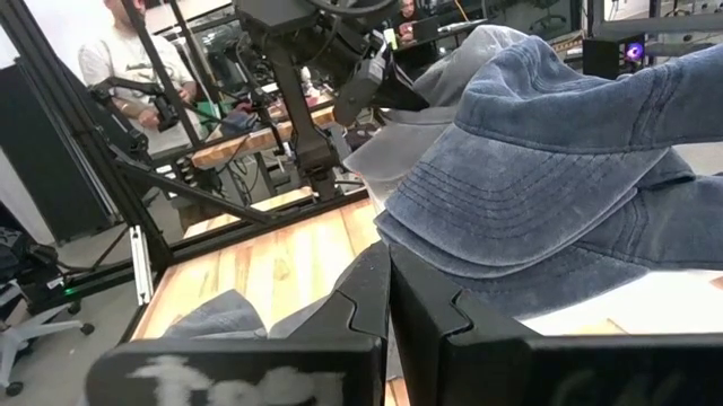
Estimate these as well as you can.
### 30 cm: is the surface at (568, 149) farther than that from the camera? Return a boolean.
False

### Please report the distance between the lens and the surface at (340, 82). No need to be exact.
36 cm

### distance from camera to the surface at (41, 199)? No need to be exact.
335 cm

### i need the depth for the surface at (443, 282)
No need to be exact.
8 cm

